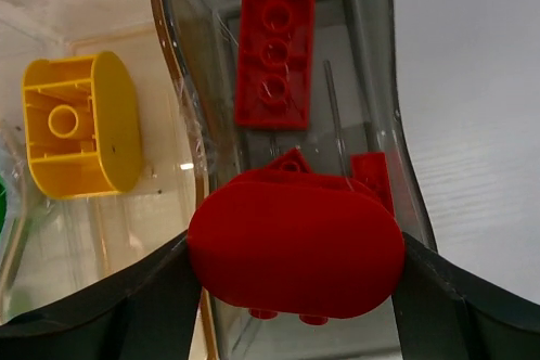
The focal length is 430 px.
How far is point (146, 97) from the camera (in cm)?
21.2
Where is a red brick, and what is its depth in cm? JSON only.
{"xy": [274, 52], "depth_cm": 18.2}
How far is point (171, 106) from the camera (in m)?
0.212
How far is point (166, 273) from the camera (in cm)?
10.7
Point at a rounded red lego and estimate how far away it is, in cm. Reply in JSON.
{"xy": [296, 245], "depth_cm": 11.7}
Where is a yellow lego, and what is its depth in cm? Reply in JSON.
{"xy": [81, 123], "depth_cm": 17.2}
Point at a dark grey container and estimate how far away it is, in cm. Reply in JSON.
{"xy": [385, 85], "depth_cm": 20.5}
